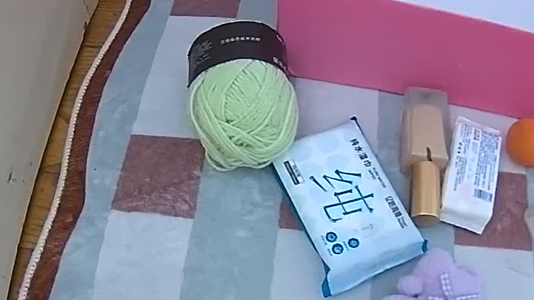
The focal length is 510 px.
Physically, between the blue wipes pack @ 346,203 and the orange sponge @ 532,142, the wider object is the blue wipes pack.
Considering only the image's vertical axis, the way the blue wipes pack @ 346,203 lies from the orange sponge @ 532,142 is down.
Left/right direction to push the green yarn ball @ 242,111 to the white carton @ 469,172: right.
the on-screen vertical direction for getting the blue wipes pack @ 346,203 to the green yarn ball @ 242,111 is up
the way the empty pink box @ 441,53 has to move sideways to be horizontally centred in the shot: left.
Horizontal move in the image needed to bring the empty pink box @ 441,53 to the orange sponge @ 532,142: right.
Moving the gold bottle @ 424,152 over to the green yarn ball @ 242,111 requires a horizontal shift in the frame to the left.
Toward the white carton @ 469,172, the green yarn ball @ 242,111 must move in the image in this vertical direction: down.
